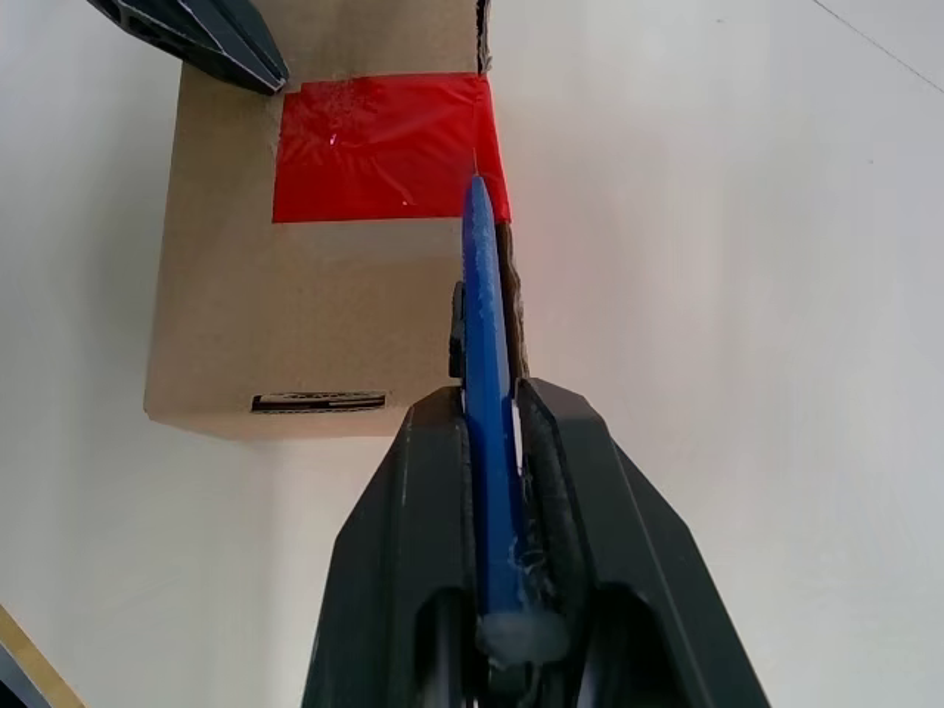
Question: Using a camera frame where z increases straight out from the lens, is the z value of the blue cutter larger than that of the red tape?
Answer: no

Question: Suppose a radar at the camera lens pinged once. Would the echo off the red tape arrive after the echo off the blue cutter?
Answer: yes

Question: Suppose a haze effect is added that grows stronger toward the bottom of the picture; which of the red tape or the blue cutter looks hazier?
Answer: the blue cutter

